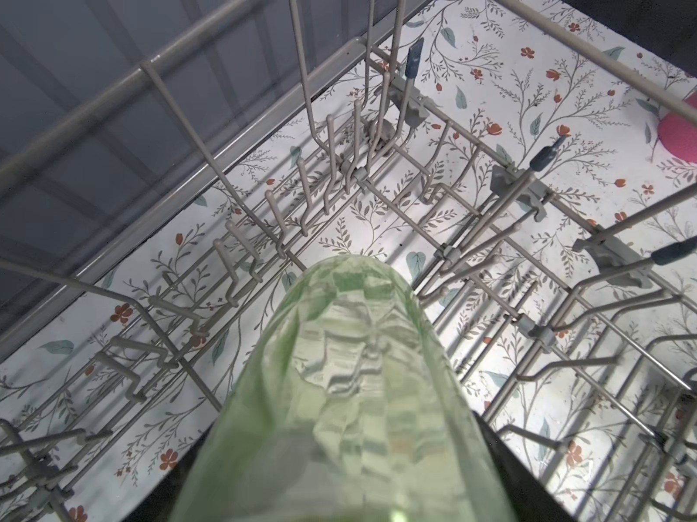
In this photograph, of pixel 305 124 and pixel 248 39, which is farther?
pixel 305 124

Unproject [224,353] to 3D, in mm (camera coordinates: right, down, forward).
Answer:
(-109, 75, 255)

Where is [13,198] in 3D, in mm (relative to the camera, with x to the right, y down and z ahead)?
(-257, -45, 222)

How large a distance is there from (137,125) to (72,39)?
0.068 metres

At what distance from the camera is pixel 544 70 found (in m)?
0.345

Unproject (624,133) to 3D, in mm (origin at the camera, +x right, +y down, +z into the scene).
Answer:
(298, -129, 318)

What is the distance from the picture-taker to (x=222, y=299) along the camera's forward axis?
269 mm

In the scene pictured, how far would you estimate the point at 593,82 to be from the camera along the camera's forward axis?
0.339m

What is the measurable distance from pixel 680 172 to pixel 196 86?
0.489 meters

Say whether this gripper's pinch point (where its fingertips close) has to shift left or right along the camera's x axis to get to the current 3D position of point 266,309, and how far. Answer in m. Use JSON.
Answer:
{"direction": "left", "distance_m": 0.073}

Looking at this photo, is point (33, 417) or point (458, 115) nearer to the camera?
point (33, 417)

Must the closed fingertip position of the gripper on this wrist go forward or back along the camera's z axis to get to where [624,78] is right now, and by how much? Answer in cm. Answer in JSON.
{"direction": "forward", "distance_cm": 4.1}

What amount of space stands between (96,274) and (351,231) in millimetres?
248

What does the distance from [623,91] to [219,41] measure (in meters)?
0.434

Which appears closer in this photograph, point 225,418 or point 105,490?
point 225,418

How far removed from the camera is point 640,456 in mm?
228

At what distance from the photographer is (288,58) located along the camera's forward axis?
32.8cm

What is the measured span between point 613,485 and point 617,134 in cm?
31.6

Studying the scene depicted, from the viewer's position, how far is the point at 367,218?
29.2 cm

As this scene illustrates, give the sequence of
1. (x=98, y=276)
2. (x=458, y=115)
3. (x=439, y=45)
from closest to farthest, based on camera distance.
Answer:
(x=98, y=276) < (x=458, y=115) < (x=439, y=45)

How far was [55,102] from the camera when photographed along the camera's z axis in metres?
0.206

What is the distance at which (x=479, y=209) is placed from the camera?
289mm

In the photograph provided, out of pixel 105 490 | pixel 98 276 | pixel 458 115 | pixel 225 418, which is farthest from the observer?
pixel 458 115

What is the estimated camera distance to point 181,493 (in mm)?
64

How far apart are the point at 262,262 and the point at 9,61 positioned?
19.9 centimetres

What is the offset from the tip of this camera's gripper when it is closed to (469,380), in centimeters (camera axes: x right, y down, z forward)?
(10.3, 4.3, 15.3)

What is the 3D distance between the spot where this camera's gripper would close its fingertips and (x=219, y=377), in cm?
19.5
